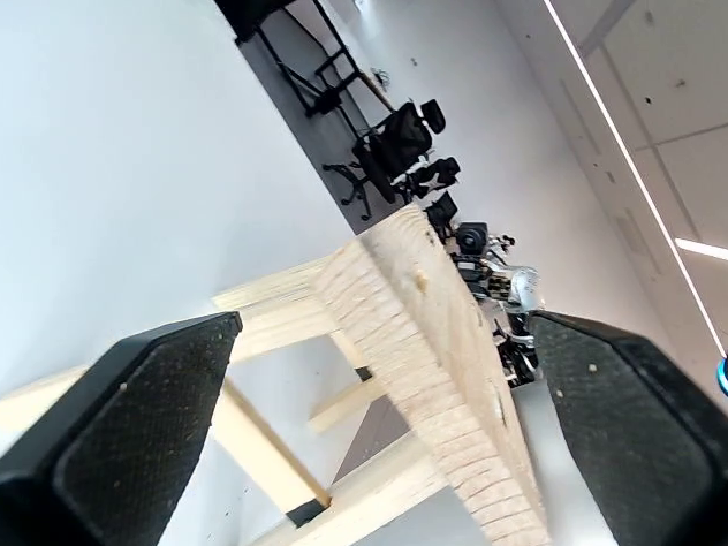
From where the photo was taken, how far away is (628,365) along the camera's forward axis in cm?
5.9

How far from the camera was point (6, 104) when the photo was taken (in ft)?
0.939

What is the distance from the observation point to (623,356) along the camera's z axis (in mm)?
60

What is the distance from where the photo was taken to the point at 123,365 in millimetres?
62

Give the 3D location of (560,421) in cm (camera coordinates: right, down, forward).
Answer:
(4.8, 3.6, 8.1)

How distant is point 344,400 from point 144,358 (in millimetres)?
396

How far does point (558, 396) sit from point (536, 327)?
19 mm

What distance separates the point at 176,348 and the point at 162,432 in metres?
0.016

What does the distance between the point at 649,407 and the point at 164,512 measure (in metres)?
0.089

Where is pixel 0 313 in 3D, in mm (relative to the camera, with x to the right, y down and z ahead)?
(-218, 25, 212)

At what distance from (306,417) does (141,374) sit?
375 mm

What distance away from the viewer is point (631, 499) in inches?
2.19

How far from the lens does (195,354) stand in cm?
7.9

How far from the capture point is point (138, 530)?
58 mm

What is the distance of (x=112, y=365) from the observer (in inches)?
2.45

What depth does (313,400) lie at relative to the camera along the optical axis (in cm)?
42.8

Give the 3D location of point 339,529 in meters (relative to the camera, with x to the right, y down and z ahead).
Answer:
(-0.014, 0.143, 0.187)
